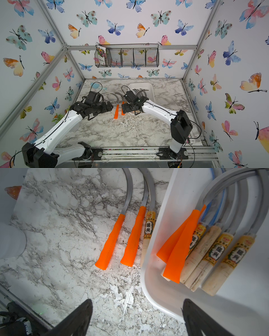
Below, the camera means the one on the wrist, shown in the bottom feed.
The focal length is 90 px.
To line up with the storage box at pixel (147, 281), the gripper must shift right.
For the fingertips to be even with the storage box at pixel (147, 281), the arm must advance 0.065 meters.
